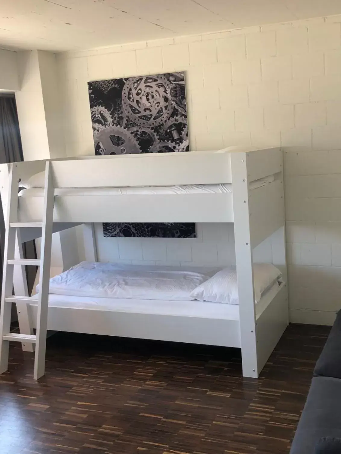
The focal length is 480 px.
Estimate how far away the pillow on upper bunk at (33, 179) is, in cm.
349.0
